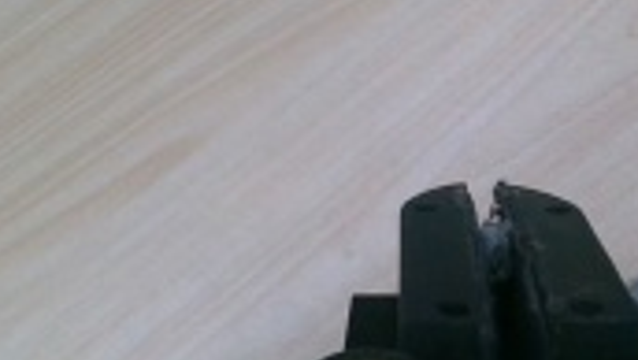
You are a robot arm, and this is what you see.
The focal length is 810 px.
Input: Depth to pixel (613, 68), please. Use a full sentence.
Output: Pixel (613, 68) appears at a camera distance of 21 cm.
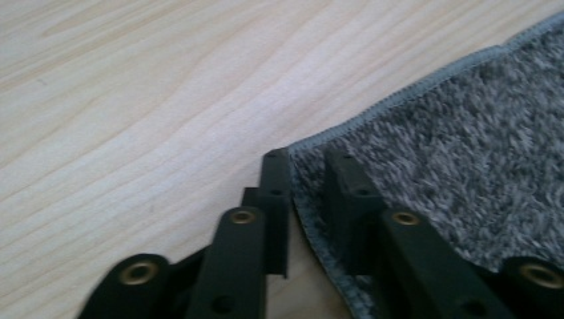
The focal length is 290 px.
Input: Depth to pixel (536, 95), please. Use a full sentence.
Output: Pixel (536, 95) appears at a camera distance of 11 cm.
